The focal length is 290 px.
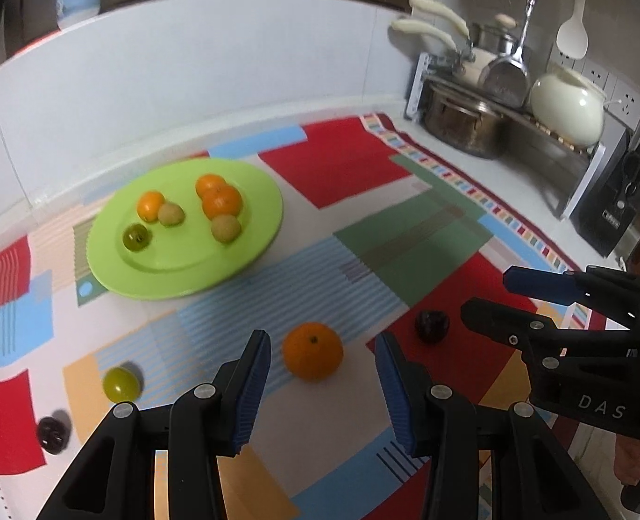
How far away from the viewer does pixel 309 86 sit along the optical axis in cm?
40.8

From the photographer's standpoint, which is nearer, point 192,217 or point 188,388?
point 188,388

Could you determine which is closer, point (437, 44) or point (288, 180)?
point (288, 180)

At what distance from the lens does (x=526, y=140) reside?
20.35 inches

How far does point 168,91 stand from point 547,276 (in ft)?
1.405

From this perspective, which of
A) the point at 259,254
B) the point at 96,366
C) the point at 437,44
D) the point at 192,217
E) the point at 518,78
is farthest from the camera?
the point at 437,44

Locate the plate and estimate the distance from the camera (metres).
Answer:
(252, 254), 0.239 metres

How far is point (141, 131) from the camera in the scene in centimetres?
29.5

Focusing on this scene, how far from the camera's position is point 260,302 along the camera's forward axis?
0.752 ft

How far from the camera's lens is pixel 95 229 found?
241 mm

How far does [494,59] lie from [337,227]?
44.5cm

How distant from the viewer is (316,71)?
0.394 meters

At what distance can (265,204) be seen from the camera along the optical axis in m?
0.289

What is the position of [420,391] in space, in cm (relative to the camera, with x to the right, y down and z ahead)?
(3.0, 4.0, 7.7)

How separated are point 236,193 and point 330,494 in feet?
0.884

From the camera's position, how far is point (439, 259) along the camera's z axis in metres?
0.282

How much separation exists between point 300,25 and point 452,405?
18.21 inches

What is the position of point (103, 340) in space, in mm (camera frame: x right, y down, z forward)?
(-183, 67, 184)
